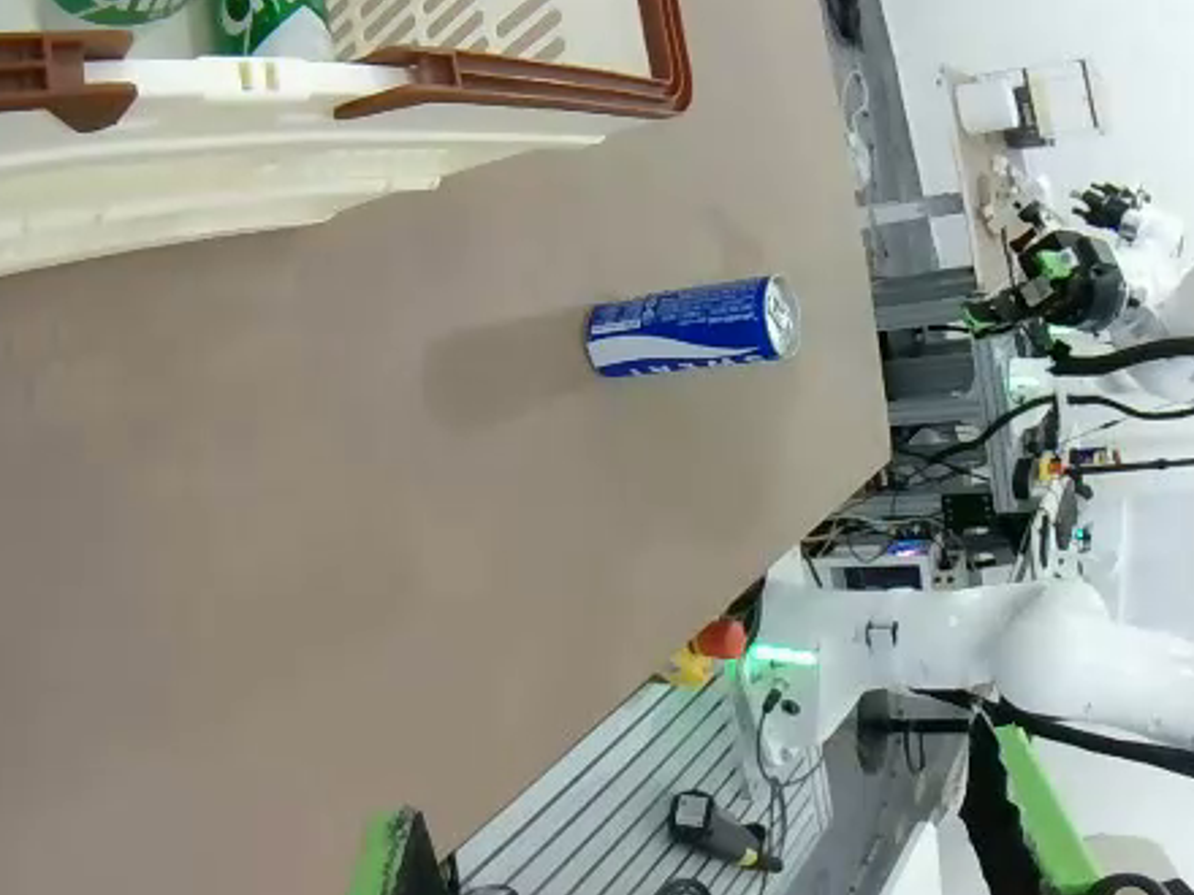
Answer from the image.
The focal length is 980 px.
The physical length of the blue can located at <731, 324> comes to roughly 13.4 cm.
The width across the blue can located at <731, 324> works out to 5.1 cm.
